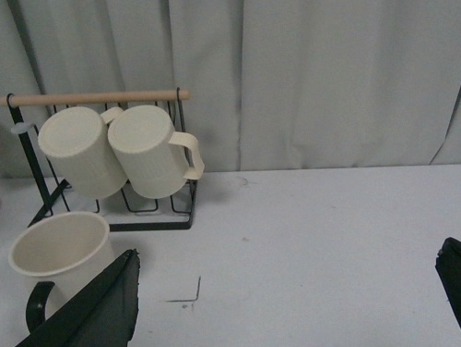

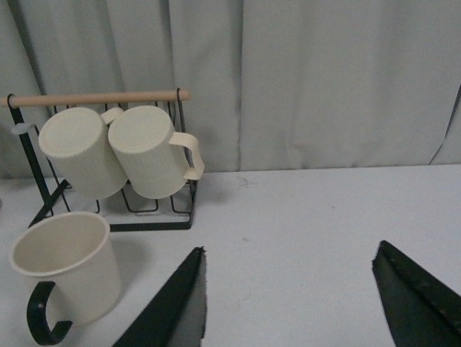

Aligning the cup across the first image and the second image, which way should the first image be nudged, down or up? down
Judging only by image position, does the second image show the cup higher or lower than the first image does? lower
